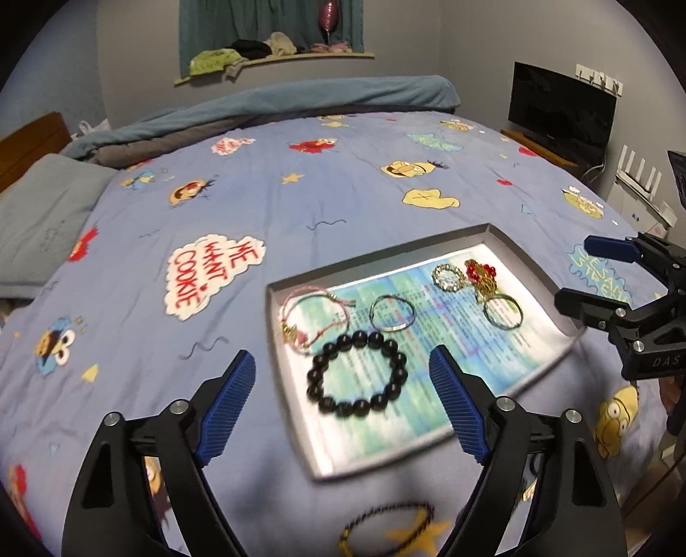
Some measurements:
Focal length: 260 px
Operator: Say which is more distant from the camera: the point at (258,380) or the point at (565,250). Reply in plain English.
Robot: The point at (565,250) sits farther back.
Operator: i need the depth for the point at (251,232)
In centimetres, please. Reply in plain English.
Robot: 37.3 cm.
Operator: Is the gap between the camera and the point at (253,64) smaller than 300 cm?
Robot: Yep.
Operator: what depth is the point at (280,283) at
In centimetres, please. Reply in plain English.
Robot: Close to 26.5 cm.
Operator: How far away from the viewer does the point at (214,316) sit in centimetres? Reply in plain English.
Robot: 26.9 cm.
